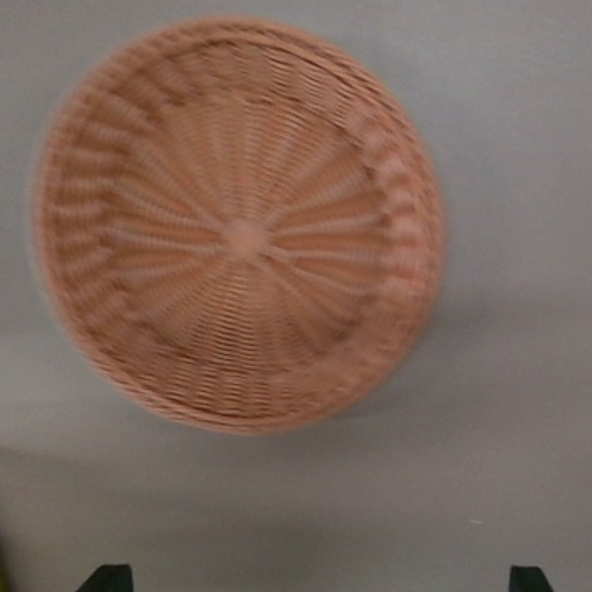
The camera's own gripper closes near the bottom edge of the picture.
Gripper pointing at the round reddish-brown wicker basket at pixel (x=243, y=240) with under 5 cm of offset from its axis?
no
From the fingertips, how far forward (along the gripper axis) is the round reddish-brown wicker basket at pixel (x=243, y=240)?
35.6 cm
